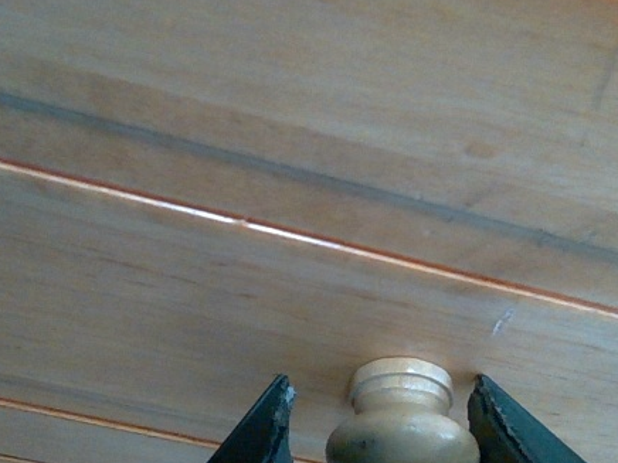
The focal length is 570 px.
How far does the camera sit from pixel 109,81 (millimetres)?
69 millimetres
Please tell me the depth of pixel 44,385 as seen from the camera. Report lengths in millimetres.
118 millimetres
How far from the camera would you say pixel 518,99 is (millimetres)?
65 millimetres
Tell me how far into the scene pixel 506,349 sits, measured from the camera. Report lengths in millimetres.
95 millimetres
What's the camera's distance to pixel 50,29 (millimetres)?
66 millimetres
